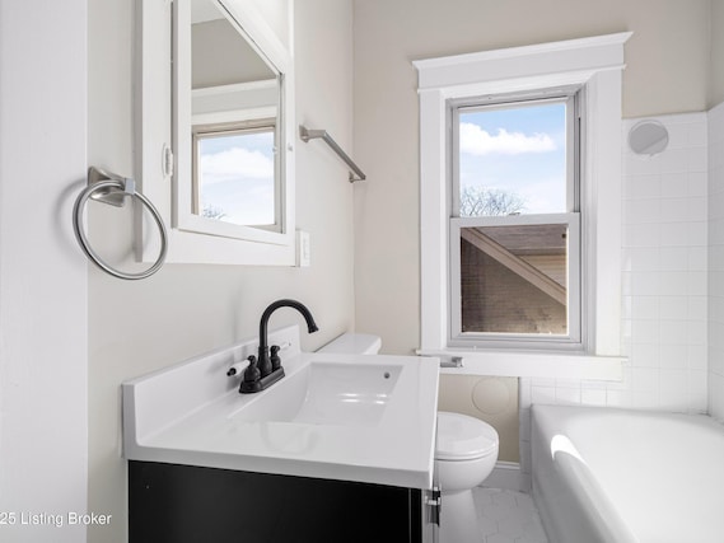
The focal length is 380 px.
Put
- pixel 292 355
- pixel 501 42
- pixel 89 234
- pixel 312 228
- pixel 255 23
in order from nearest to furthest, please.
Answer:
pixel 89 234 < pixel 255 23 < pixel 292 355 < pixel 312 228 < pixel 501 42

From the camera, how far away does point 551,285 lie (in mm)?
2001

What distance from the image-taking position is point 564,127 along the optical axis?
198 cm

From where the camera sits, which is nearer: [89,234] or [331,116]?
[89,234]

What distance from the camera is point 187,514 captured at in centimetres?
61

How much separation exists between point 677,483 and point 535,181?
1458mm

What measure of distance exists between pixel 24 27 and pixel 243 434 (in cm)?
63

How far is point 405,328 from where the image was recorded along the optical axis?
204 cm

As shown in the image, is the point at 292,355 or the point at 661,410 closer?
the point at 292,355

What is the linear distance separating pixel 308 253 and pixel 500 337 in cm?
122

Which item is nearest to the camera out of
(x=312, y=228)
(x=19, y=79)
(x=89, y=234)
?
(x=19, y=79)

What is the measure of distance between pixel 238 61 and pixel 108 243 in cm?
60

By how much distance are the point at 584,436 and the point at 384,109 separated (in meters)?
1.84

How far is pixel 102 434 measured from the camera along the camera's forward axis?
0.60 m

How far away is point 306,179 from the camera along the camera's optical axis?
4.73 feet

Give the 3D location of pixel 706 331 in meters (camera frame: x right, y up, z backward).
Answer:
(1.59, -0.28, -1.71)

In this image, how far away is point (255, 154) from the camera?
41.1 inches

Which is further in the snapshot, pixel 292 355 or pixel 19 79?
pixel 292 355

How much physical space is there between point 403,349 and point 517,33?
1.70 meters

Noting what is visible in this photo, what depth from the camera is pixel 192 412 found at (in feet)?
2.48

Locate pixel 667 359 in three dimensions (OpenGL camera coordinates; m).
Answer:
(1.44, -0.41, -1.75)

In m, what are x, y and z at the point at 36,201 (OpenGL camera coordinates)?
(-0.41, 0.09, -0.50)

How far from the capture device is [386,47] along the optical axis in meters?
2.06
